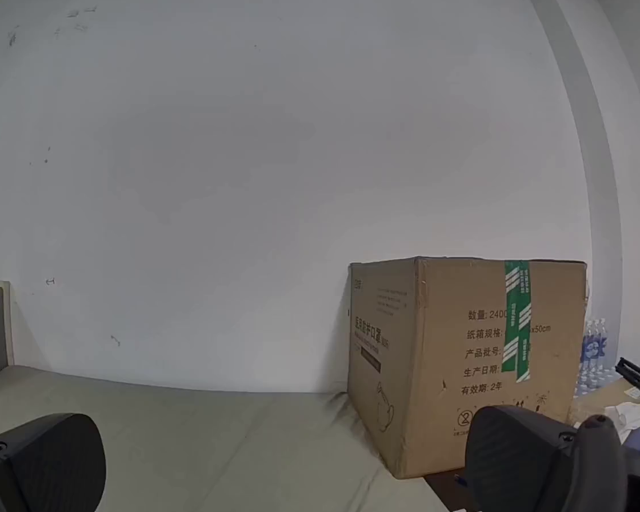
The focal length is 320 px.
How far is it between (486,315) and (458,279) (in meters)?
0.106

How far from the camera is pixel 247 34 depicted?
123.1 cm

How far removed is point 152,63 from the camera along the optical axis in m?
1.163

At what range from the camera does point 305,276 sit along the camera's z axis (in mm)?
1207

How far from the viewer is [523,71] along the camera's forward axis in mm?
1431

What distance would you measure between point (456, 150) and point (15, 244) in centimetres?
203.5

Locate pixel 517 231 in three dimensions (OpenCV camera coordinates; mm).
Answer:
(928, -114, 1356)

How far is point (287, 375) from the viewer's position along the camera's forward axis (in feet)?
3.852

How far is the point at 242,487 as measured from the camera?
0.545 m

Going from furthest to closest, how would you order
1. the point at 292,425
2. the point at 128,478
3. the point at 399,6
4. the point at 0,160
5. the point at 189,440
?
the point at 399,6 → the point at 0,160 → the point at 292,425 → the point at 189,440 → the point at 128,478

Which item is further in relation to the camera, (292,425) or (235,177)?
(235,177)

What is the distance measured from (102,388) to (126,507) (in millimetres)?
714

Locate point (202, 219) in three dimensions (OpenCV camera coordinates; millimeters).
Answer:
(-440, -141, 1163)

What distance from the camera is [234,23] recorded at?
4.022ft

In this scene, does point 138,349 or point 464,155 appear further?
point 464,155

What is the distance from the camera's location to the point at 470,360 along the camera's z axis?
0.632 m

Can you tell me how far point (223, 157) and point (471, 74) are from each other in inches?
50.07

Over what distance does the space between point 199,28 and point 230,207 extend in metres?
0.902

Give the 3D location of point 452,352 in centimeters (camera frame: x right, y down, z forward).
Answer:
(27.9, 19.8, 62.8)

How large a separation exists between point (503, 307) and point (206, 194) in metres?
1.046

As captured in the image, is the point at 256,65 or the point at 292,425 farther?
the point at 256,65

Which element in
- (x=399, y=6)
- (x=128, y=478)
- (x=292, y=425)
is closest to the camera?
(x=128, y=478)

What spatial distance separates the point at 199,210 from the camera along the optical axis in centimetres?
116.3
